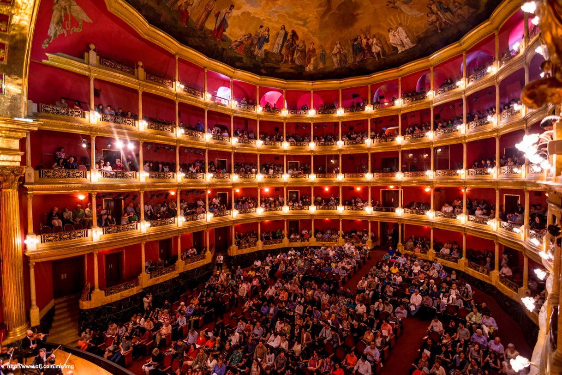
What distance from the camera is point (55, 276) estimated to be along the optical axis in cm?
1333

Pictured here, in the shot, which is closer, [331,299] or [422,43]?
[331,299]

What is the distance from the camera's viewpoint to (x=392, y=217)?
21312 mm

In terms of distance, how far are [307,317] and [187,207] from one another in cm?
1146

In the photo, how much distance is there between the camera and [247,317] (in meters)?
12.5

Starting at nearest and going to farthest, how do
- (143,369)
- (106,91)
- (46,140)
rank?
(143,369) → (46,140) → (106,91)

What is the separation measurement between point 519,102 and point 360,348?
44.4 ft

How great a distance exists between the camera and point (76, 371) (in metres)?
9.20

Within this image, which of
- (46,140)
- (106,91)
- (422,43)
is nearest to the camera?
(46,140)

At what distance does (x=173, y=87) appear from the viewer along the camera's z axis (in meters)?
17.2

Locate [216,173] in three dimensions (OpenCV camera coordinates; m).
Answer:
(-4.70, -0.99, 19.89)

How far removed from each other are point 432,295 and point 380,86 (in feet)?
58.3

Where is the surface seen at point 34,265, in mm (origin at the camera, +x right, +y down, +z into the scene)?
(-10376, 3271, 11547)

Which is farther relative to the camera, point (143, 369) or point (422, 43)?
point (422, 43)

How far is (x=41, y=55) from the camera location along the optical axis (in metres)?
11.8

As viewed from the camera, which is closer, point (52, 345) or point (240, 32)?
point (52, 345)

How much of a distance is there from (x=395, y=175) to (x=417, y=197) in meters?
2.74

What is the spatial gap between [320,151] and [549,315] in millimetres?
18840

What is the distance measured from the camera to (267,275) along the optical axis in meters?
17.2

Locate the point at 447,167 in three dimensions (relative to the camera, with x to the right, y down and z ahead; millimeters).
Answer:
(12348, -1456, 20375)

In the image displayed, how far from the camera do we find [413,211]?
66.8 ft

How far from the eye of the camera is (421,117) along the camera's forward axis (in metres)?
21.9

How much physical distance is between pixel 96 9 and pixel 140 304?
14754 millimetres
